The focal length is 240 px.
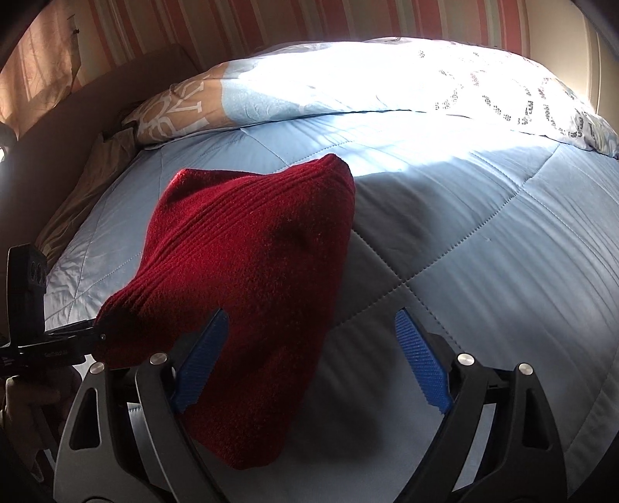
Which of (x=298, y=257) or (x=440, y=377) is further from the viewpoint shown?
(x=298, y=257)

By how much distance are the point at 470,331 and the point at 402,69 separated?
0.491 metres

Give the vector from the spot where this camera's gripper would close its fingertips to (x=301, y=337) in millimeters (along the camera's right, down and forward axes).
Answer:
(-7, 26, 28)

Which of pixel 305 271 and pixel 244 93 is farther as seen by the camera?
pixel 244 93

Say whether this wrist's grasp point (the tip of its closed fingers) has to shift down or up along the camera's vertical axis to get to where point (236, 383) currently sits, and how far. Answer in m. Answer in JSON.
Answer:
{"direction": "down", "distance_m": 0.054}

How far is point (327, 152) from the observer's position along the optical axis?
0.360 m

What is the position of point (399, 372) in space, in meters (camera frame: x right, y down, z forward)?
(0.066, 0.092, 0.150)

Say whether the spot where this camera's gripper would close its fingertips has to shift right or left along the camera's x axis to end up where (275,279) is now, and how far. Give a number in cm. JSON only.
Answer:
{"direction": "left", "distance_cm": 2.6}

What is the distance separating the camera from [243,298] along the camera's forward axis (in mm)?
164

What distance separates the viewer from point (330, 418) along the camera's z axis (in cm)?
13.9

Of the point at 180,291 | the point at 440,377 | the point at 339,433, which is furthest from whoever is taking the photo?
the point at 180,291

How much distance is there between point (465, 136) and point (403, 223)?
260 mm

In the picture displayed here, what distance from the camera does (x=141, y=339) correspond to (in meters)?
0.147

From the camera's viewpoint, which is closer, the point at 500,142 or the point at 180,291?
the point at 180,291

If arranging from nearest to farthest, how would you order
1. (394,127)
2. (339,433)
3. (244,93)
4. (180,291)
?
(339,433) < (180,291) < (394,127) < (244,93)

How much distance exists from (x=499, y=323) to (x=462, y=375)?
0.441ft

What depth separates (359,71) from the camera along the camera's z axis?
0.397 metres

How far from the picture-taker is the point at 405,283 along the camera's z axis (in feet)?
0.640

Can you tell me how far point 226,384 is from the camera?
13.5 centimetres

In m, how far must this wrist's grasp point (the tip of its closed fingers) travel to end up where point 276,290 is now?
0.045

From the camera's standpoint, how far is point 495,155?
0.276 meters

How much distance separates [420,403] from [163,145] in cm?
90.4

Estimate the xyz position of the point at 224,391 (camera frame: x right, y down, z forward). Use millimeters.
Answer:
(-57, 96, 131)

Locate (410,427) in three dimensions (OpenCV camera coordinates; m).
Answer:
(0.069, 0.124, 0.119)

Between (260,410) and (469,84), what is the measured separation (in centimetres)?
59.6

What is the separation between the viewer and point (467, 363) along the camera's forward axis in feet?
0.215

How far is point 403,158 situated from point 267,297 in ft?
0.893
